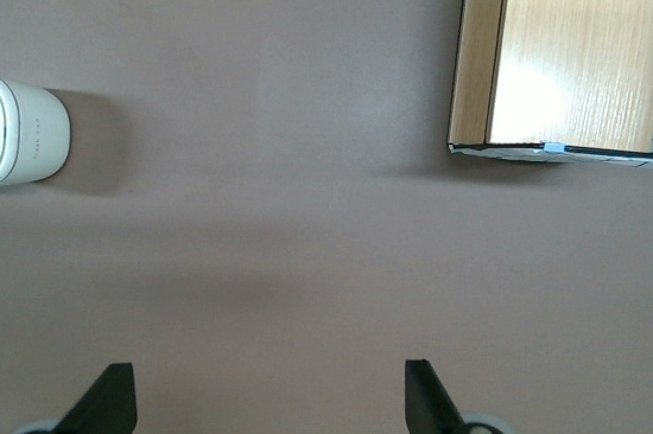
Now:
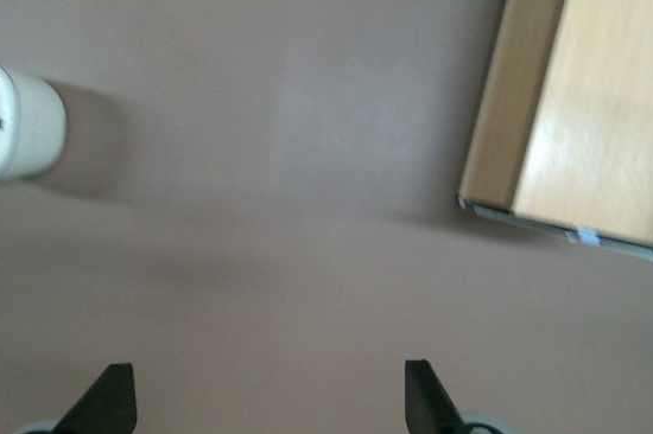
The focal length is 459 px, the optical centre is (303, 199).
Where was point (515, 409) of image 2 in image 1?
[543, 353]
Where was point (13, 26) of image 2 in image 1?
[9, 44]
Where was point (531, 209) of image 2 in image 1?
[508, 137]
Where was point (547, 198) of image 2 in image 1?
[524, 124]
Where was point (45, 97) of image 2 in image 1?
[46, 104]
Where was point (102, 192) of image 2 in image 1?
[110, 187]
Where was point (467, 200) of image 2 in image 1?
[455, 144]
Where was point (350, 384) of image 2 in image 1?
[370, 344]
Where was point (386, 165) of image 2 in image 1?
[375, 123]
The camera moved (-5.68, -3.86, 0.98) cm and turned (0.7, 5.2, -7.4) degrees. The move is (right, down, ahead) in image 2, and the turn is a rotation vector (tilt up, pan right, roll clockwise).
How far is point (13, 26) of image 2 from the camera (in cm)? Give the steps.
In image 1: (9, 44)
Lens distortion: small
Corrected for the turn = (9, 44) rotated by (-0.7, -5.2, 7.4) degrees = (-28, -1)
Parallax in x = -28 - 13 = -41 px
Pixels from centre = -28 - 303 = -331 px
Depth = (focal length * move right - pixels from centre * move ahead) / parallax = (459 * (-5.68) - (-331) * 0.98) / (-41) = (-2607.12 - (-324.38)) / (-41) = -2282.74 / (-41) = 55.7 cm
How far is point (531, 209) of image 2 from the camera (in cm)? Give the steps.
In image 1: (508, 137)
Lens distortion: small
Corrected for the turn = (508, 137) rotated by (-0.7, -5.2, 7.4) degrees = (465, 168)
Parallax in x = 465 - 531 = -66 px
Pixels from centre = 465 - 303 = 162 px
Depth = (focal length * move right - pixels from centre * move ahead) / parallax = (459 * (-5.68) - 162 * 0.98) / (-66) = (-2607.12 - 158.76) / (-66) = -2765.88 / (-66) = 41.9 cm
